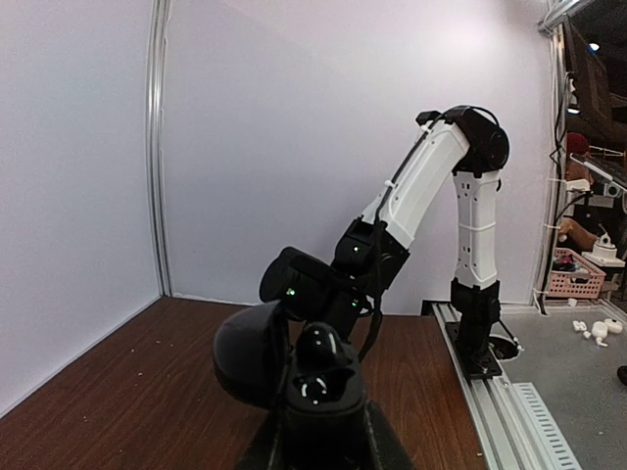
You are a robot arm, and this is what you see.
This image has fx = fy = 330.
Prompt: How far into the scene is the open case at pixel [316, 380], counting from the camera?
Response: About 7.6 cm.

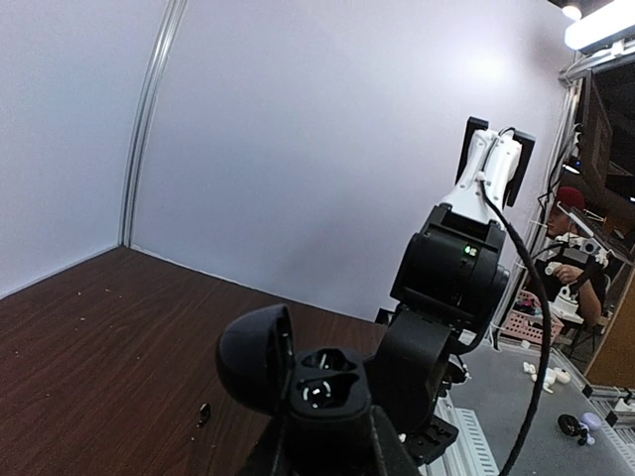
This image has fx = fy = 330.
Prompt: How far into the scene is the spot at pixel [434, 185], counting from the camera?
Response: About 72.9 cm.

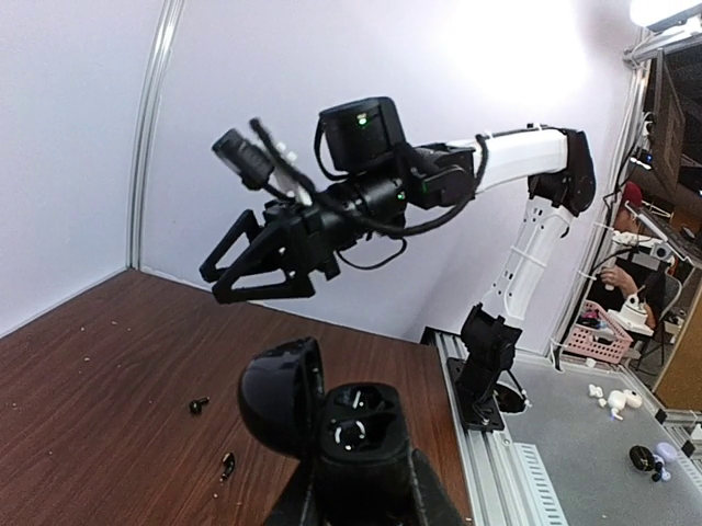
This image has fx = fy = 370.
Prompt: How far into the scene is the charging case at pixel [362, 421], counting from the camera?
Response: About 8.0 cm.

